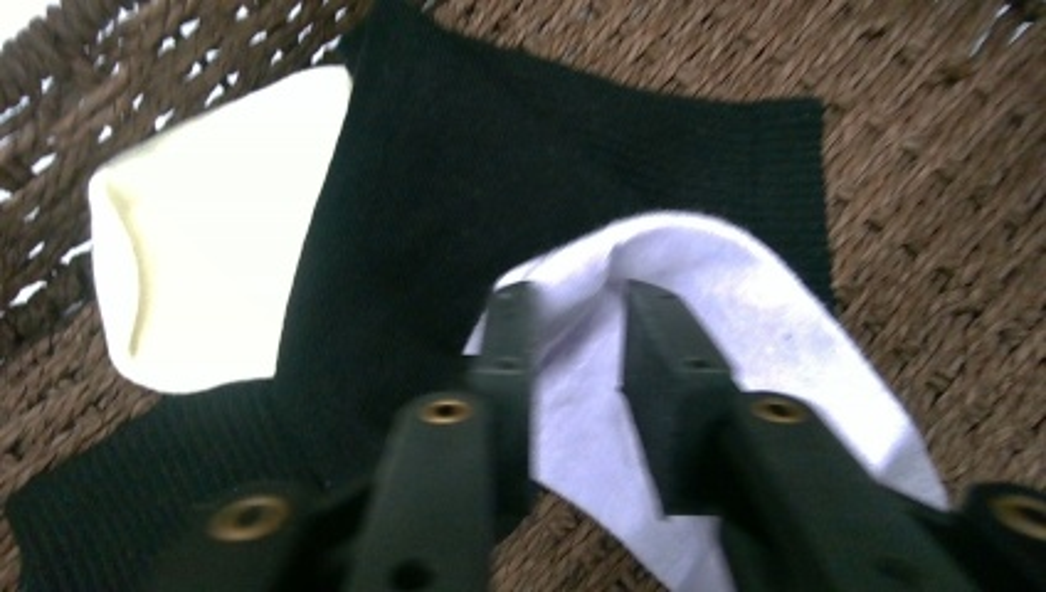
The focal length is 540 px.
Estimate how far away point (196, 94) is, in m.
0.143
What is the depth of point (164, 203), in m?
0.143
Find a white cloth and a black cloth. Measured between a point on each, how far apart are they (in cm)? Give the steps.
White cloth: pixel (205, 196), depth ≈ 14.6 cm
Black cloth: pixel (502, 151), depth ≈ 13.2 cm
Difference in the image plane ≈ 8.2 cm
Depth difference = 14.6 − 13.2 = 1.4 cm
Distance = √(difference in the image plane² + depth difference²) = √(8.2² + 1.4²) = 8.3 cm
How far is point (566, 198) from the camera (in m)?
0.136
